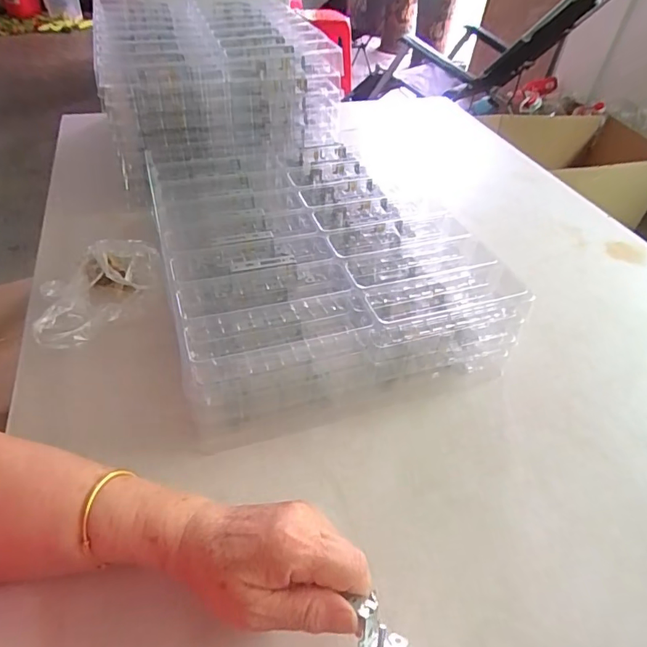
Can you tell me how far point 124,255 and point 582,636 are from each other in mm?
574

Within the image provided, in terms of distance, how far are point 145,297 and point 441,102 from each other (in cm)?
94.6

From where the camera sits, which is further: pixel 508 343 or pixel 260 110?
pixel 260 110

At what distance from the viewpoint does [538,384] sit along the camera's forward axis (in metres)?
0.520

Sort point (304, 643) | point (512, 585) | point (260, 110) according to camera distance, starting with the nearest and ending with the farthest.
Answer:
1. point (304, 643)
2. point (512, 585)
3. point (260, 110)

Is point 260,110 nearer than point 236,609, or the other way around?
point 236,609

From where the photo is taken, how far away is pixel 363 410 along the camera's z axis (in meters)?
0.477

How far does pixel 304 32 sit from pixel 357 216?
0.392 meters

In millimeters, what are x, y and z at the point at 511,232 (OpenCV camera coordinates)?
(309, -149, 757)

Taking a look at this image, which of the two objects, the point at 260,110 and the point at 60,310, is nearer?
the point at 60,310

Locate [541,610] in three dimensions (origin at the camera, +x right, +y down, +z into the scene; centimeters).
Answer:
(16.8, 22.1, 35.4)

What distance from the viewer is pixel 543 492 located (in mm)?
427

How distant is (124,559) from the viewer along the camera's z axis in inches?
12.56

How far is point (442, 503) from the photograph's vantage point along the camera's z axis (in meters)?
0.415

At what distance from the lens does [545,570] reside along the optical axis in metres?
0.377

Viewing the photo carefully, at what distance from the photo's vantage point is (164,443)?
439 millimetres

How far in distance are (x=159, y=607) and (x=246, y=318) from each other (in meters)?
0.242

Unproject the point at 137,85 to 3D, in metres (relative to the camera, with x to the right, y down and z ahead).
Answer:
(-0.253, -0.325, 0.629)

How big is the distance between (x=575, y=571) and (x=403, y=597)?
14.6 cm

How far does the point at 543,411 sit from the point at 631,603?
18.3 centimetres

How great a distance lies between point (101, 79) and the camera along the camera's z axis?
60.7 cm

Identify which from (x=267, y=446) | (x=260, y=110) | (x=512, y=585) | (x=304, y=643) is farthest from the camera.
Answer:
(x=260, y=110)

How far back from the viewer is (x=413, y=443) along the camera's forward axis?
454 millimetres
